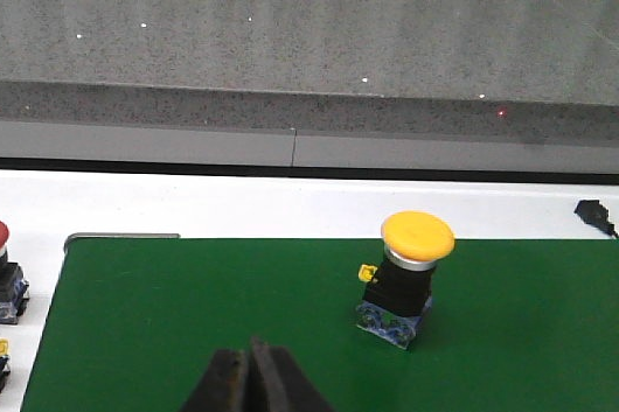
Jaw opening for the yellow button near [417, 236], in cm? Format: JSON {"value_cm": 3.7}
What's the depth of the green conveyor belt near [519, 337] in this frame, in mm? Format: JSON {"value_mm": 350}
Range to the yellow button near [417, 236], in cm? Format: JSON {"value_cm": 30.3}
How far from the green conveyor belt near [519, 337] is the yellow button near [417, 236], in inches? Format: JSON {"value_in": 4.2}
